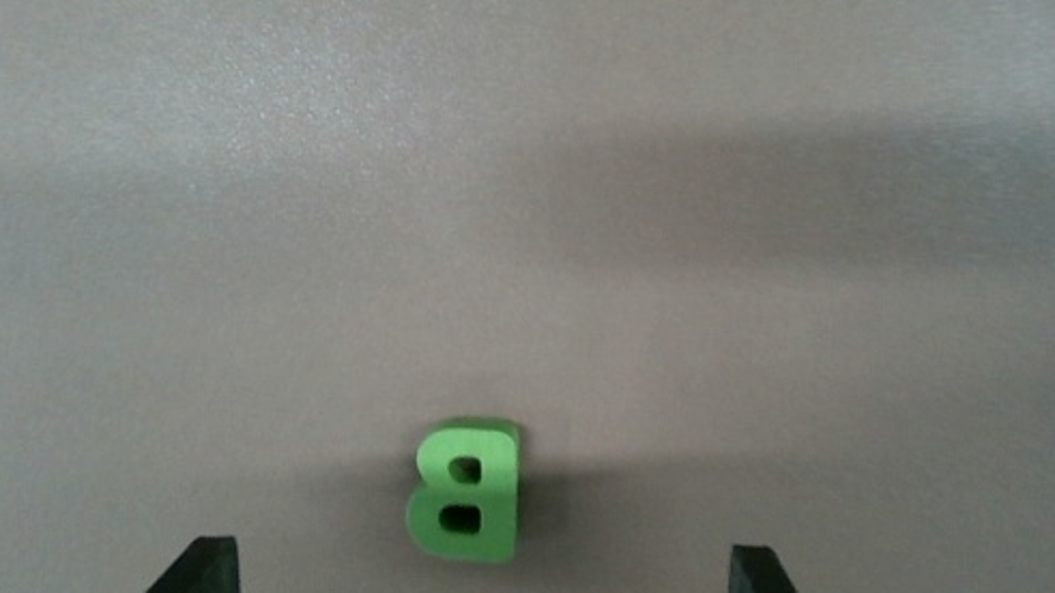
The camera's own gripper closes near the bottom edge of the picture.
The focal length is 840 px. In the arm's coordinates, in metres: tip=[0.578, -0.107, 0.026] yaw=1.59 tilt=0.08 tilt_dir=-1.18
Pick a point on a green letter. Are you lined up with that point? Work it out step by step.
Green letter: pixel (460, 512)
Where the gripper would land: (499, 534)
Error right in the picture ≈ -0.009 m
Error up in the picture ≈ 0.002 m
Picture right, in the arm's axes = (cos(yaw), sin(yaw)) = (cos(1.59), sin(1.59)) = (-0.019, 1.000)
Picture up, in the arm's axes = (-sin(yaw), cos(yaw)) = (-1.000, -0.019)
Move = error right × picture right + error up × picture up = -0.009 × (-0.019, 1.000) + 0.002 × (-1.000, -0.019) = (-0.002, -0.009) m
Goal = tip + move = (0.578, -0.107) + (-0.002, -0.009) = (0.576, -0.116) m
Distance to move = √((-0.002)² + (-0.009)²) = 0.009 m
Lined up (within 0.02 m)? 0.009 < 0.02, so yes
